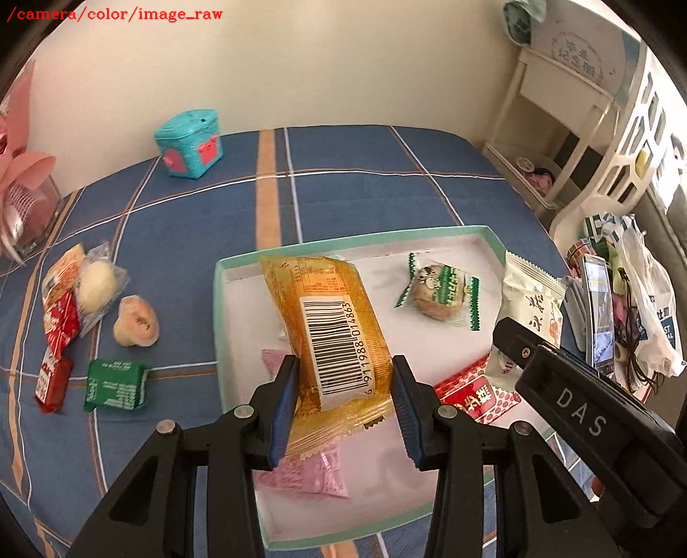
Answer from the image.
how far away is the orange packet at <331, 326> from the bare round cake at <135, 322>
7.2 inches
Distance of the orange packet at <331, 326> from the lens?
4.4 inches
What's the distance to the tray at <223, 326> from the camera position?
7.4 inches
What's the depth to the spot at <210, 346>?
7.8 inches
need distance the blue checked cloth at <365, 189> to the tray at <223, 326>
9.0 inches
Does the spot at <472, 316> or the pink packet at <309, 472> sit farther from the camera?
the spot at <472, 316>
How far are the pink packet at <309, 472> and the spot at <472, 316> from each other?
7.1 inches
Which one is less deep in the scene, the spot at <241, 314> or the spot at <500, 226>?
the spot at <241, 314>
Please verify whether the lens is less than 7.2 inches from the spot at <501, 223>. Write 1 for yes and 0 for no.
0
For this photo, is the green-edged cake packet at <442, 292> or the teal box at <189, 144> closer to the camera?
the green-edged cake packet
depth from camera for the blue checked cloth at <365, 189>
12.1 inches
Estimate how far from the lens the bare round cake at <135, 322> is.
6.8 inches
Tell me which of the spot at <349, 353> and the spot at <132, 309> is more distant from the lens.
the spot at <132, 309>
